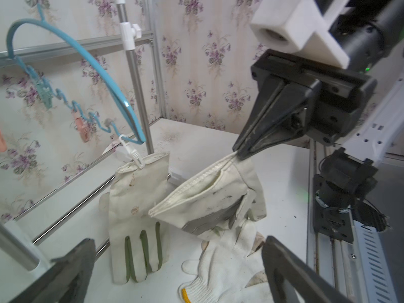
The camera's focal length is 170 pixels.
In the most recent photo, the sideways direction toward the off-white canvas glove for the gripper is left.
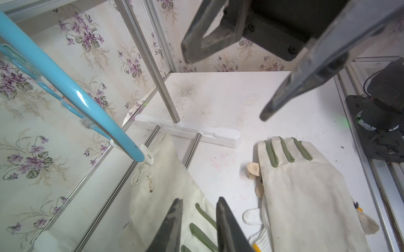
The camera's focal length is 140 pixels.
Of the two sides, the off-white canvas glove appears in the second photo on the right.
